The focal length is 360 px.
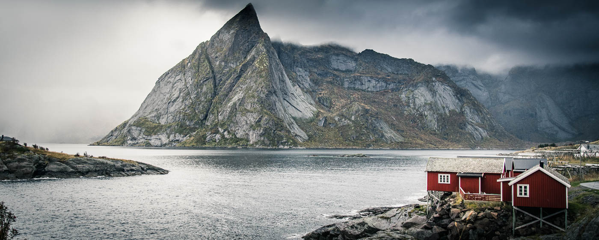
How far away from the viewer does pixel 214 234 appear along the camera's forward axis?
41281 millimetres

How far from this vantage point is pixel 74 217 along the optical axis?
1850 inches

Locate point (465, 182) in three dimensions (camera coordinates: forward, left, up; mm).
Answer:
(45562, -21182, -8008)

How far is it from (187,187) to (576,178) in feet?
241

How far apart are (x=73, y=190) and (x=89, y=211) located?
66.9 ft

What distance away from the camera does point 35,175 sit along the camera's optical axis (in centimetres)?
7969

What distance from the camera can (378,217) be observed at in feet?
148

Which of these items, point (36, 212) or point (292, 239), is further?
point (36, 212)

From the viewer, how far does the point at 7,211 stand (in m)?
48.4

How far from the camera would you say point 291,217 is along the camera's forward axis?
162ft

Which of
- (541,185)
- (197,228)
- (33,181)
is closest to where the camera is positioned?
(541,185)

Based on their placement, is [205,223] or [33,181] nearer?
[205,223]

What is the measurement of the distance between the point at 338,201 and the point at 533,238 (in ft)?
106

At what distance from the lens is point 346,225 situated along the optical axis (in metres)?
40.3

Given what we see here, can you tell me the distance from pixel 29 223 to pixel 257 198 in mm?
32300

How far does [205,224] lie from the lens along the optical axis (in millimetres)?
45594

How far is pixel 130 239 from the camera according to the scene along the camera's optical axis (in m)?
38.3

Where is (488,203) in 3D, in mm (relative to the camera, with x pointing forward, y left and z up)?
(39094, -20707, -9122)

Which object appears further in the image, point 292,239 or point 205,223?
point 205,223

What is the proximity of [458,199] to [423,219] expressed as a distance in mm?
6814

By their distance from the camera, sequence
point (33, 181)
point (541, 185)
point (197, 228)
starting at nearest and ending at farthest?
point (541, 185) → point (197, 228) → point (33, 181)

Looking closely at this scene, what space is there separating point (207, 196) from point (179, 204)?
26.7 ft

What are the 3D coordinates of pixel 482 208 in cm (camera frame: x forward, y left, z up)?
(3812, -1955, -949)
